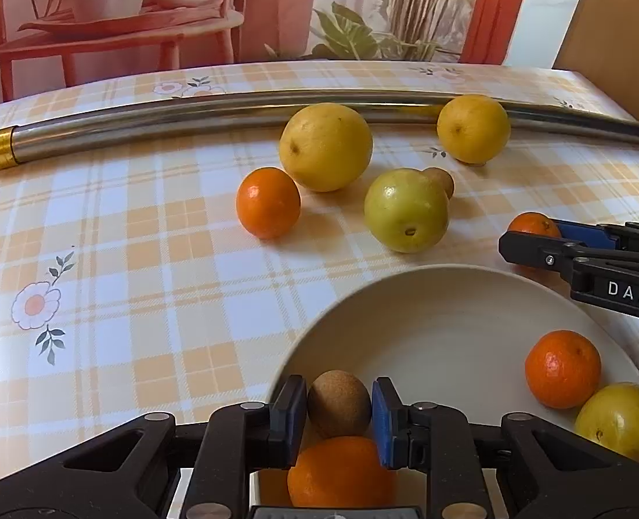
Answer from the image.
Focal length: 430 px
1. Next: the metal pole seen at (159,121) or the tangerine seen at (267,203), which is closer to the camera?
The tangerine.
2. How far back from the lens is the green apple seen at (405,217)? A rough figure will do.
About 23 cm.
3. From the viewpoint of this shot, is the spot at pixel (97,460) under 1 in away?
No.
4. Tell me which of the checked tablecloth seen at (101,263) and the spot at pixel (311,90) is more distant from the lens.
The spot at pixel (311,90).
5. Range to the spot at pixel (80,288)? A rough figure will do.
About 21 cm.
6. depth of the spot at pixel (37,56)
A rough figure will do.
About 56 cm.
